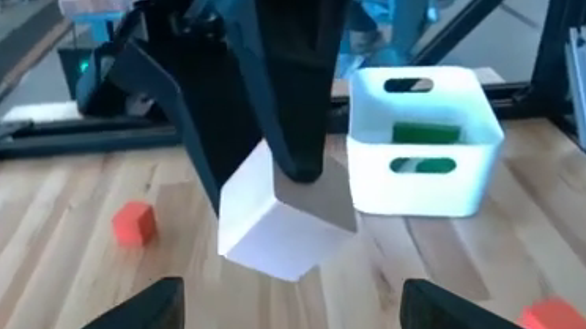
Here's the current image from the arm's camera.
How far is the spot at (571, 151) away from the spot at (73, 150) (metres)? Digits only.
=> 0.609
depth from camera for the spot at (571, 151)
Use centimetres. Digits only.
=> 60.4
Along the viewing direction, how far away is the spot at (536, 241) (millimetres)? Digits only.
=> 467
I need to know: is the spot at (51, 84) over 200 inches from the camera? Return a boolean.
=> false
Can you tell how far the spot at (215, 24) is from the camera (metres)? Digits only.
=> 0.202
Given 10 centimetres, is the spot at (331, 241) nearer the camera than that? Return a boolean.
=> false
